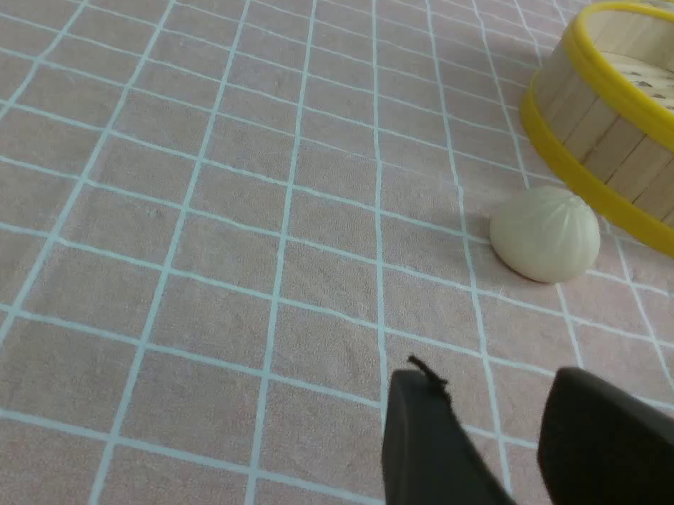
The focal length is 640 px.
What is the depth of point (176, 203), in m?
0.303
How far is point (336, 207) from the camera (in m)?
0.337
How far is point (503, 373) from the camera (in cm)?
28.7
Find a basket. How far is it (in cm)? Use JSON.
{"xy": [610, 126], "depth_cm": 37.5}
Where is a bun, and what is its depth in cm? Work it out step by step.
Position in the image: (544, 234)
Edge pixels: (544, 186), (544, 283)
Apparent span = 283 - 186 = 97 px
True span ≈ 4.9 cm
Distance = focal length * true span / apparent span = 640 * 4.9 / 97 = 32.3 cm
